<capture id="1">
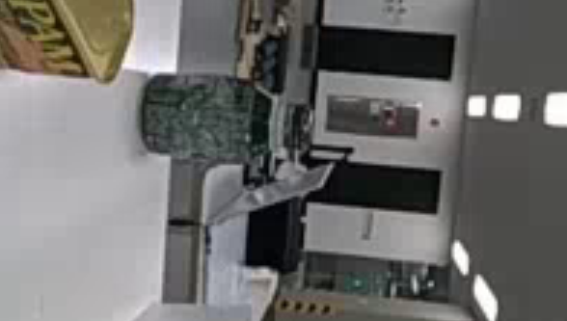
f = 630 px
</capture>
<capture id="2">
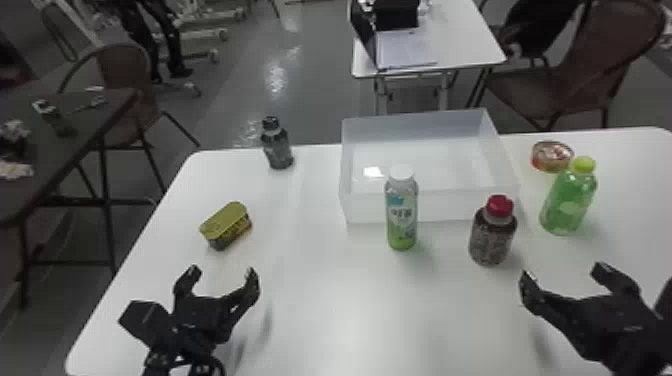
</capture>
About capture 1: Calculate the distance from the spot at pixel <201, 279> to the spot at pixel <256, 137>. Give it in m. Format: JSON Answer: {"estimate_m": 0.79}
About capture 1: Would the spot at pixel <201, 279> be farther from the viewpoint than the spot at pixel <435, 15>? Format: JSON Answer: {"estimate": false}
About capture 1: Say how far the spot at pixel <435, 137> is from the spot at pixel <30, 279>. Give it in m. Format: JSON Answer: {"estimate_m": 9.05}
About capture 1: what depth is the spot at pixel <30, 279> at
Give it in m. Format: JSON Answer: {"estimate_m": 0.34}
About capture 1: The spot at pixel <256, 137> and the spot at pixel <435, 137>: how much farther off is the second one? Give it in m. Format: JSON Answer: {"estimate_m": 8.59}
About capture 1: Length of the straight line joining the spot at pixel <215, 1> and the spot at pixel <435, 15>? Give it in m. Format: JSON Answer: {"estimate_m": 5.07}
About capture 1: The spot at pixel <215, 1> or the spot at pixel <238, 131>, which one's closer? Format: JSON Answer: {"estimate": "spot at pixel <238, 131>"}
